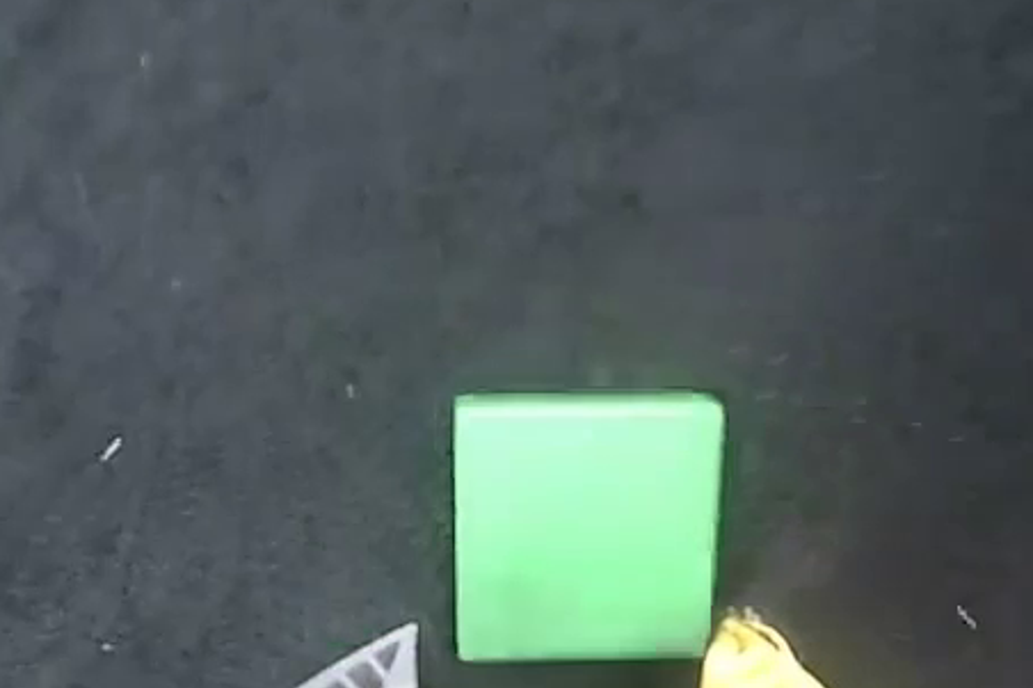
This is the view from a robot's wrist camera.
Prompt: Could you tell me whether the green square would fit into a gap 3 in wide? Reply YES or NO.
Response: YES

